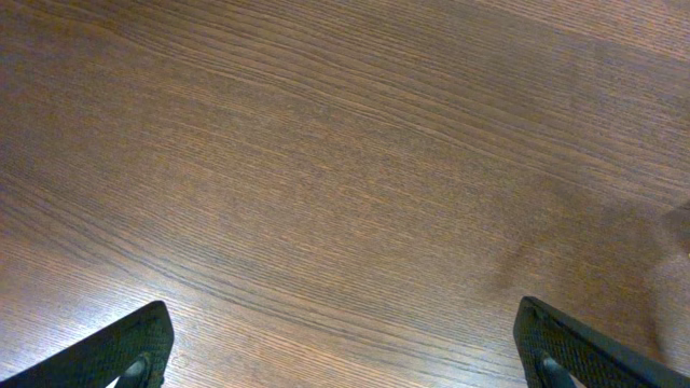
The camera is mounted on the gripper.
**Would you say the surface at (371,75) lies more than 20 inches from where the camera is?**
no

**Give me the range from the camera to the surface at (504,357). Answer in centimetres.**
25.6

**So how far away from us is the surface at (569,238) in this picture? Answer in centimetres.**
25.3

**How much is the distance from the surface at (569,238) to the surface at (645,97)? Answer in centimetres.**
11.5

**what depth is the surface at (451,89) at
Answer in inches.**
10.1

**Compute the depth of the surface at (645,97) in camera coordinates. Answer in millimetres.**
249

